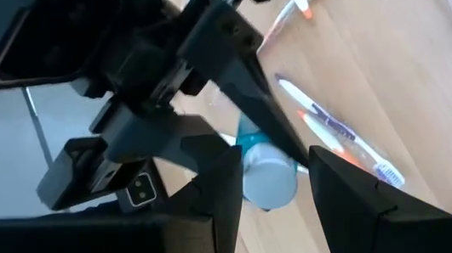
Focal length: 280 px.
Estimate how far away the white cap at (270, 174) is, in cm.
11.9
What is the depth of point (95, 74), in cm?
12.7
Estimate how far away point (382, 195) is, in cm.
6.6
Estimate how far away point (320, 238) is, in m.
0.326
